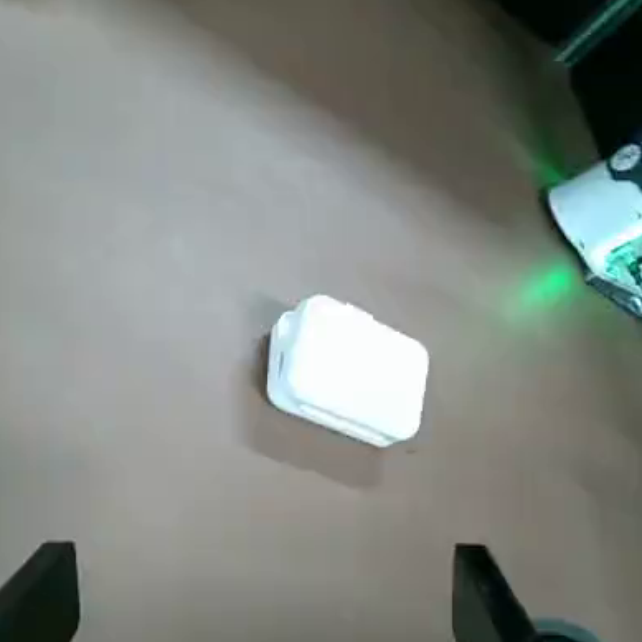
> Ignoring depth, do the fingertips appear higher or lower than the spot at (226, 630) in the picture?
higher
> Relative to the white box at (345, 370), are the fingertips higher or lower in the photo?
lower
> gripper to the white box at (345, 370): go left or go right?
right
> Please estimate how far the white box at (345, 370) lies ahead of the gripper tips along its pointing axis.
26.4 centimetres
